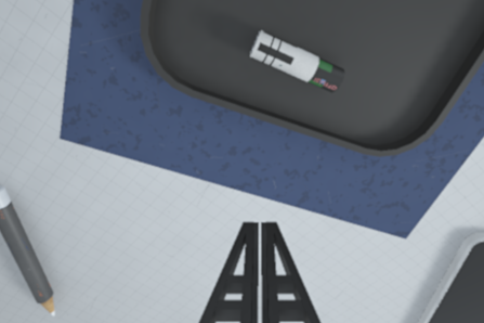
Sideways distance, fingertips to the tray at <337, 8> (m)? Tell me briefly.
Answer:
0.040 meters right.
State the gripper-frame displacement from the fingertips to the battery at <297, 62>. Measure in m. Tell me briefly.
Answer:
It's 0.019 meters right, 0.055 meters up and 0.057 meters forward.
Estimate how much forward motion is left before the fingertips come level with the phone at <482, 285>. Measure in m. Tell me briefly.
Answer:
Approximately 0.074 meters.
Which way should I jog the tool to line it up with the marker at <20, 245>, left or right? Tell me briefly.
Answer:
Left!
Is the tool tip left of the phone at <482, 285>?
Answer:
Yes
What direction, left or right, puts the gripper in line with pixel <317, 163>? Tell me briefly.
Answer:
Right!
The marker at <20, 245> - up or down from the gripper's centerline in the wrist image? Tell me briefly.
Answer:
Down in the wrist-cam view.
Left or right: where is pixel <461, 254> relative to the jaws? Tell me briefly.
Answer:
Confirmed: right.
